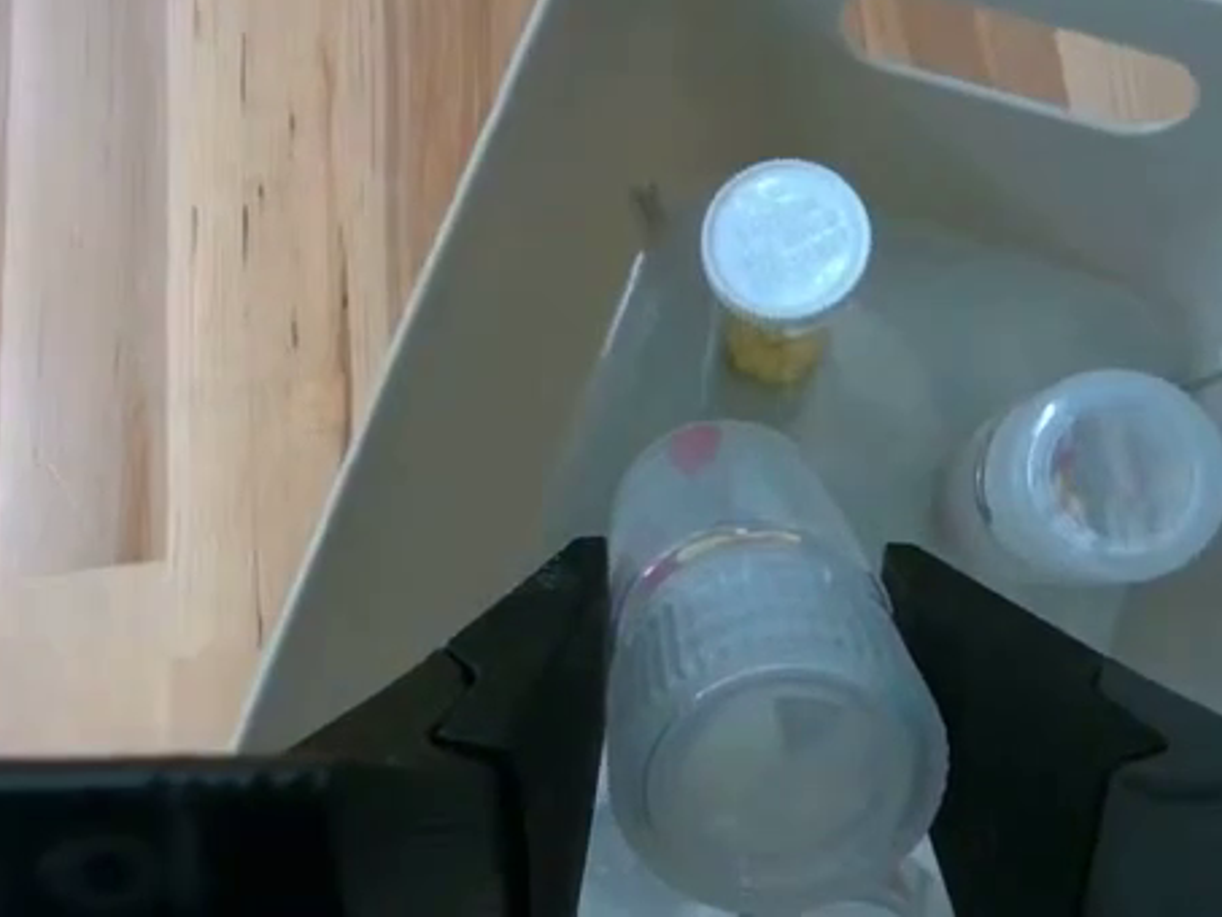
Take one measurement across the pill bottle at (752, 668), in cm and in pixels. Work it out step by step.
Actual size ~ 2.9 cm
Edges: (608, 668), (915, 668)
Apparent size = 915 - 608 = 307 px
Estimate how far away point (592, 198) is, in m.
0.16
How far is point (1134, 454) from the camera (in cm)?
12.5
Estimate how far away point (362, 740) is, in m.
0.06
